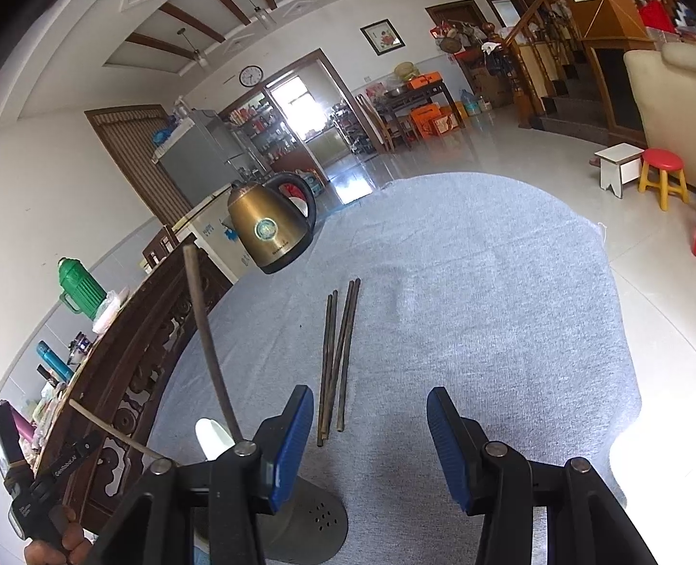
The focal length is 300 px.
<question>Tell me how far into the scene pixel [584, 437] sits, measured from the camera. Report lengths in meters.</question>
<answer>Pixel [584, 437] sits about 0.132m away.</answer>
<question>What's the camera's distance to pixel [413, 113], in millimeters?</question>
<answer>It's 3590mm away.</answer>
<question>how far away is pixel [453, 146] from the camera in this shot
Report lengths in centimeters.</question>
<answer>It's 289.5cm away.</answer>
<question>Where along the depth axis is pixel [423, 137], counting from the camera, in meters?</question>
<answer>Roughly 3.748m.</answer>
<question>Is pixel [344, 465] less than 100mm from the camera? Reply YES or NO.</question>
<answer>NO</answer>
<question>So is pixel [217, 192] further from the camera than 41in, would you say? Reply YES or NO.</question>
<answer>YES</answer>
